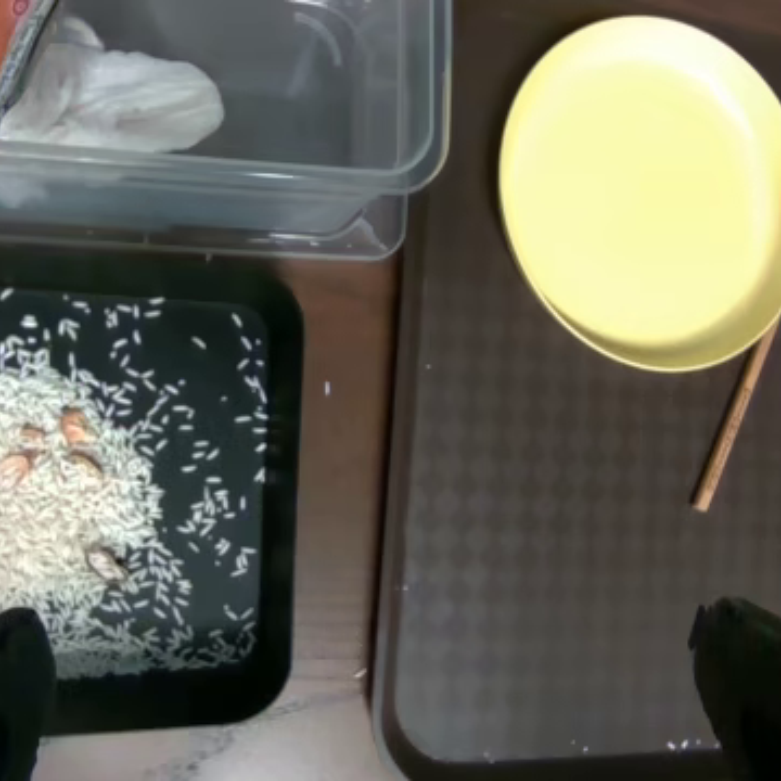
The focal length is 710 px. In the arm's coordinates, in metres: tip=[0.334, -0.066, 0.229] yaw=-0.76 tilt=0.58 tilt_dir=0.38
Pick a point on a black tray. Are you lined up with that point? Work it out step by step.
Black tray: pixel (558, 560)
Where the gripper would land: (228, 495)
Gap right in the picture ≈ 0.167 m
Gap up in the picture ≈ -0.034 m
Picture right, in the arm's axes = (cos(yaw), sin(yaw)) = (cos(-0.76), sin(-0.76)) = (0.725, -0.689)
Picture up, in the arm's axes = (-sin(yaw), cos(yaw)) = (0.689, 0.725)
Move = gap right × picture right + gap up × picture up = 0.167 × (0.725, -0.689) + (-0.034) × (0.689, 0.725) = (0.098, -0.140) m
Target = tip + move = (0.334, -0.066) + (0.098, -0.140) = (0.432, -0.206) m
Length of the move = √(0.098² + (-0.140)²) = 0.171 m
Lined up (within 0.02 m)? 0.171 ≥ 0.02, so no
